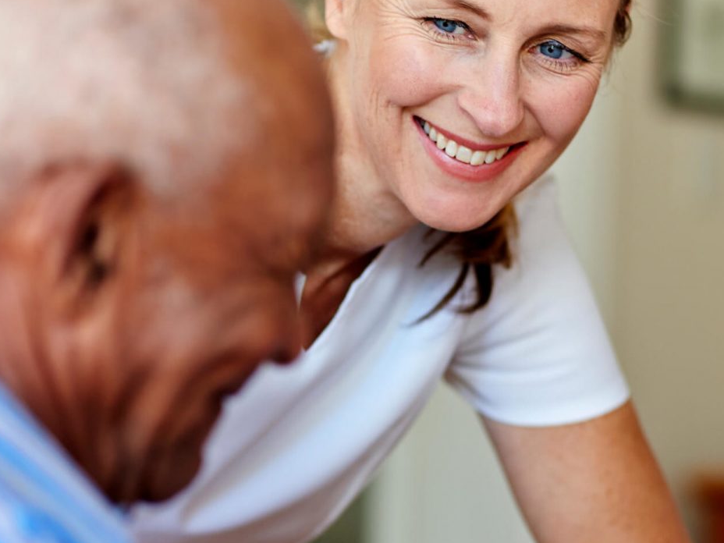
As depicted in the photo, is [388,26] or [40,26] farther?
[388,26]

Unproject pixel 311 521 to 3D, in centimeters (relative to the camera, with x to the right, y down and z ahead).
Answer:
(-5, 25, 154)

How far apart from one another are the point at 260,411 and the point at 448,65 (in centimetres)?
38

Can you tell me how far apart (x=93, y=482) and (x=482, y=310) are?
0.91m

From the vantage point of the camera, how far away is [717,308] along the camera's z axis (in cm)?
363

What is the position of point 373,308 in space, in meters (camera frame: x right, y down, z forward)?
(0.01, 0.03, 1.43)

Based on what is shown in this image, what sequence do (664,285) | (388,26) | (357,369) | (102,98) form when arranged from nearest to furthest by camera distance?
1. (102,98)
2. (388,26)
3. (357,369)
4. (664,285)

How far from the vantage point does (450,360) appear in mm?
1550

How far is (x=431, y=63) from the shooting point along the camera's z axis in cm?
119

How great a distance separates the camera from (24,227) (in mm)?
584

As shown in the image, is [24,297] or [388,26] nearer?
[24,297]

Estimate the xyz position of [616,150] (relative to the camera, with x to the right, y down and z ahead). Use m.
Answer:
(0.53, -0.25, 3.18)

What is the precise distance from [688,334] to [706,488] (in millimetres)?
370

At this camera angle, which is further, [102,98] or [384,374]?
[384,374]

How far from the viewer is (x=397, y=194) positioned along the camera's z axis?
4.20 feet

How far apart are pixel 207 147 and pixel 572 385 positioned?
3.17ft

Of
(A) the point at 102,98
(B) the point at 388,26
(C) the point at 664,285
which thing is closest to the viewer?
(A) the point at 102,98

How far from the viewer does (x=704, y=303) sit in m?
3.58

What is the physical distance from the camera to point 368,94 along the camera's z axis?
1.26 m

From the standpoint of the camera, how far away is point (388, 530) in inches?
129

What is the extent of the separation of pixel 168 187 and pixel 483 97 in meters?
0.63

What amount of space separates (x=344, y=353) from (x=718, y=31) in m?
2.37

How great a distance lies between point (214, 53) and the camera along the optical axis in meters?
0.59
